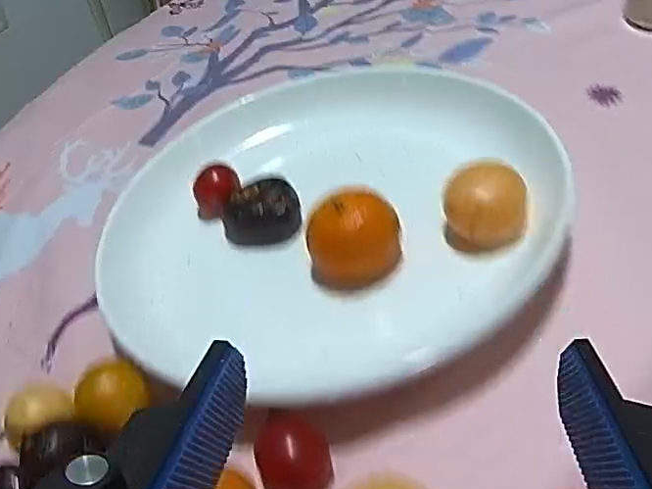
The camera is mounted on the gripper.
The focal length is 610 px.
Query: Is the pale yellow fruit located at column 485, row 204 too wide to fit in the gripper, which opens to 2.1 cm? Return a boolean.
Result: True
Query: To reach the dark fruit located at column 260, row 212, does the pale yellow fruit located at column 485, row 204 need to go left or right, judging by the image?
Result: left
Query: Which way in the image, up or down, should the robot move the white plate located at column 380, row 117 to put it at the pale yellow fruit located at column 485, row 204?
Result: down
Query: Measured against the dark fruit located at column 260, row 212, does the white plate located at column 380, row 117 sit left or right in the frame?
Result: right
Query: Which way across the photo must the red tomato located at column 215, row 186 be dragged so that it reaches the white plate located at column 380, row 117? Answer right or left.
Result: right
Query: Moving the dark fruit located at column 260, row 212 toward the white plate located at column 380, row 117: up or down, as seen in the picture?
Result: up
